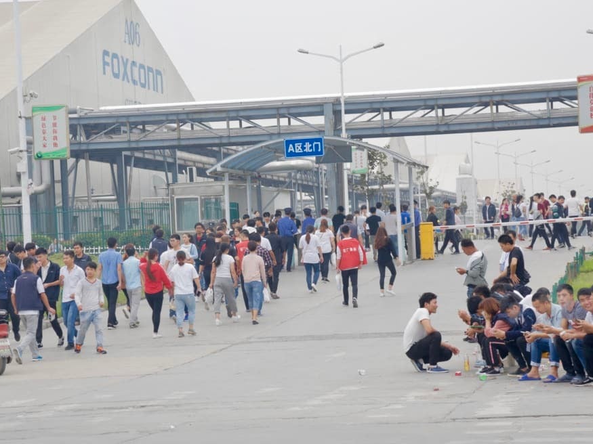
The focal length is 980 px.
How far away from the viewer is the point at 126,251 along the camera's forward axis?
1982 cm

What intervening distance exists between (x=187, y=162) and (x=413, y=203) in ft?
129

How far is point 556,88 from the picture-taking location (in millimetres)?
48097

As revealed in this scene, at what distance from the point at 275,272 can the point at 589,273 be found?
7804mm

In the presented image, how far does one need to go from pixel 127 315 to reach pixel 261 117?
3203 cm

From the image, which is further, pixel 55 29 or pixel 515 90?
pixel 55 29

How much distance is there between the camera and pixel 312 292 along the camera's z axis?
958 inches

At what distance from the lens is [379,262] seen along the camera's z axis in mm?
22254

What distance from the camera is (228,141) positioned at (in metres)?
51.3

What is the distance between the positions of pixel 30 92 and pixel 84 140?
29.1 m

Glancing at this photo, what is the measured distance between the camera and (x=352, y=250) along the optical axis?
20.7m

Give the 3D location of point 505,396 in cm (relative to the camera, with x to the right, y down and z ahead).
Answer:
(238, 199, 1122)

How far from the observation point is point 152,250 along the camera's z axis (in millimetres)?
18316

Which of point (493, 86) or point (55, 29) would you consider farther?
point (55, 29)

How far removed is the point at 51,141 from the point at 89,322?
7.93m

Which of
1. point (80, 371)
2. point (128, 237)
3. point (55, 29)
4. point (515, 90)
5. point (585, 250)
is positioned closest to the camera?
point (80, 371)

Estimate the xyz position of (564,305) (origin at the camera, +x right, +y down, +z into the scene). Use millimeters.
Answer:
(3245, 1015, 11924)

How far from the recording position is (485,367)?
13029mm

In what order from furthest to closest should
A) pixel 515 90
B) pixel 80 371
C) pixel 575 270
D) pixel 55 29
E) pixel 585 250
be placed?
pixel 55 29, pixel 515 90, pixel 585 250, pixel 575 270, pixel 80 371

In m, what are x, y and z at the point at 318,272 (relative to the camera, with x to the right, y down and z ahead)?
(0.54, 1.27, 24.61)

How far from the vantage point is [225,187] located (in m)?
30.2

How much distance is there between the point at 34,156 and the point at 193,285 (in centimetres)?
824

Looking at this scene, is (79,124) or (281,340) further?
(79,124)
